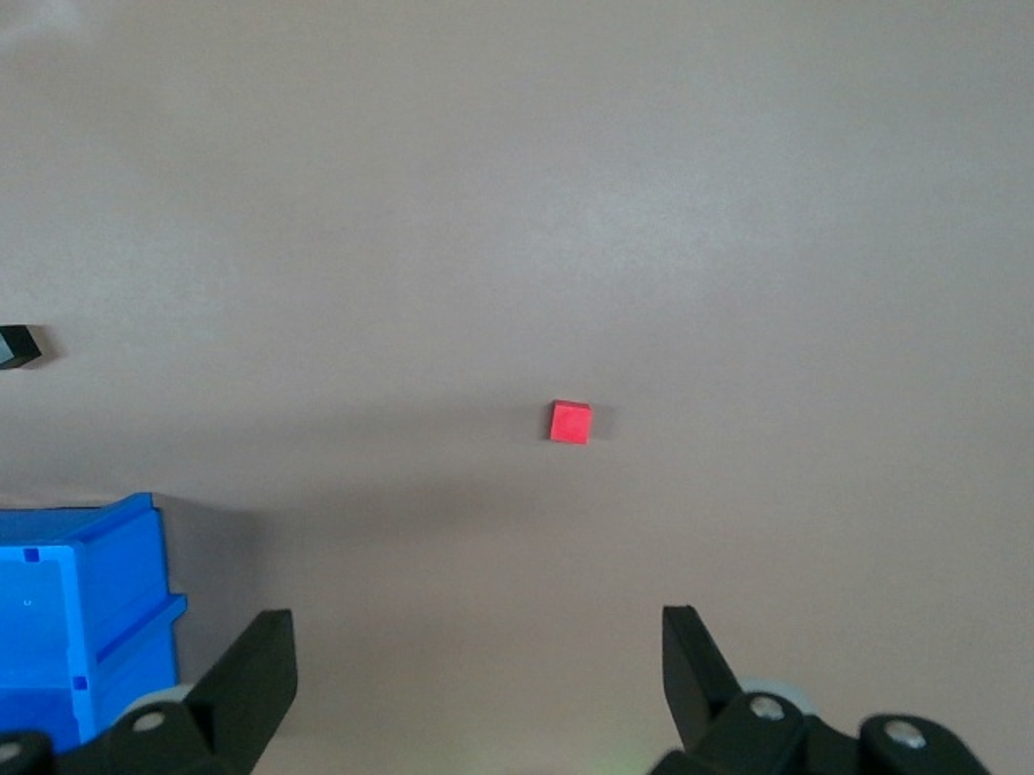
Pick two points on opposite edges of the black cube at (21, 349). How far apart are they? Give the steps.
Physical span ~ 4.3 cm
Edge pixels: (21, 325), (21, 365)
Span in the image = 365 - 325 = 40 px
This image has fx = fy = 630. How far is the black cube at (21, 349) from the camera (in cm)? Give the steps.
Distance from the camera = focal length * physical span / span in the image = 630 * 4.3 / 40 = 67.7 cm
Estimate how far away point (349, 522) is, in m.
0.669
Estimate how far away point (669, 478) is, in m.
0.646
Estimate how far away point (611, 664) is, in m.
0.678
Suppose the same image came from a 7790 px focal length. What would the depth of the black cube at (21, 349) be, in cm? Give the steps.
Distance from the camera = focal length * physical span / span in the image = 7790 * 4.3 / 40 = 837.4 cm
